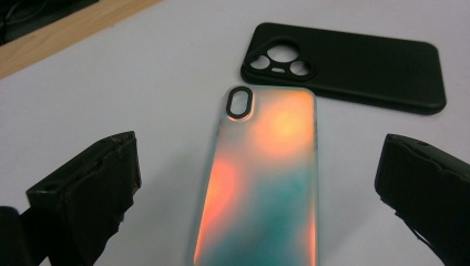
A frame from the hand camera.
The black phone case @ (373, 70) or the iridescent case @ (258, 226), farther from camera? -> The black phone case
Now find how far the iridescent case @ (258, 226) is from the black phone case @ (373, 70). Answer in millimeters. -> Approximately 158 mm
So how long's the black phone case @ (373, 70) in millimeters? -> Approximately 160 mm
